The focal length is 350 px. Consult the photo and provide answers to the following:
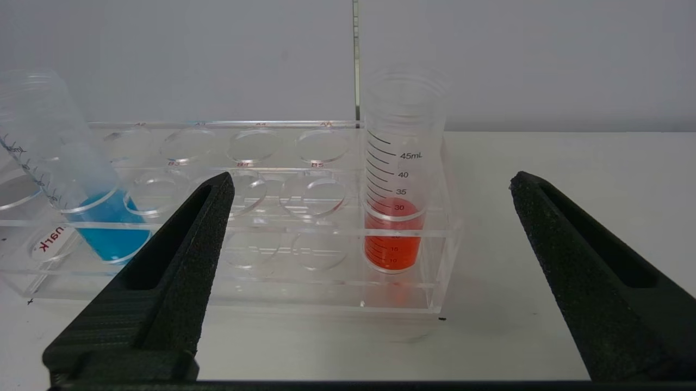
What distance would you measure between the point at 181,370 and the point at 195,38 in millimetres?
285

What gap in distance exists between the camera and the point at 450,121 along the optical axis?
32.8cm

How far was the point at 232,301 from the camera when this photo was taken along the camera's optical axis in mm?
214

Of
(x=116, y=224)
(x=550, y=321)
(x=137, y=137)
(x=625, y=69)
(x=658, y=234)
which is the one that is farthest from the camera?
(x=137, y=137)

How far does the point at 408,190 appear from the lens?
13.4 cm

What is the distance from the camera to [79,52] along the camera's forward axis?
296mm

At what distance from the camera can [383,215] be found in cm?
14.4

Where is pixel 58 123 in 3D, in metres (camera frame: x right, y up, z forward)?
(-0.121, 0.030, 0.148)

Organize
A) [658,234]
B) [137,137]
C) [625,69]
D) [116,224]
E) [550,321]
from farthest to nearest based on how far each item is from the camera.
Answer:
[137,137], [625,69], [658,234], [550,321], [116,224]

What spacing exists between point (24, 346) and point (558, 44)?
415 millimetres

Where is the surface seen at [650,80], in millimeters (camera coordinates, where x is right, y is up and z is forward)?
(258, 95, 293)

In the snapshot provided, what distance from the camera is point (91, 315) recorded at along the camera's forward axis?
0.213 ft

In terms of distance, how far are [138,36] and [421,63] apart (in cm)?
23.2

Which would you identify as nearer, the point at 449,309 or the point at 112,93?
the point at 449,309

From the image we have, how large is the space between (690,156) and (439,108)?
226 mm

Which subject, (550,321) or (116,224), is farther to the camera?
(550,321)

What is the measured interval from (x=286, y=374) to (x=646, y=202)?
0.288m

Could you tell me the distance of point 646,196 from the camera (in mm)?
271

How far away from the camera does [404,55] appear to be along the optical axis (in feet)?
0.939

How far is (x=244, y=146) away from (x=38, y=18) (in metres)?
0.188

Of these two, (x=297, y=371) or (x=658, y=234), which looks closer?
(x=297, y=371)

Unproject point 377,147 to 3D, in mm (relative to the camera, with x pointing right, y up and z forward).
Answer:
(12, 16, 125)

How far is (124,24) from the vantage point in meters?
0.277
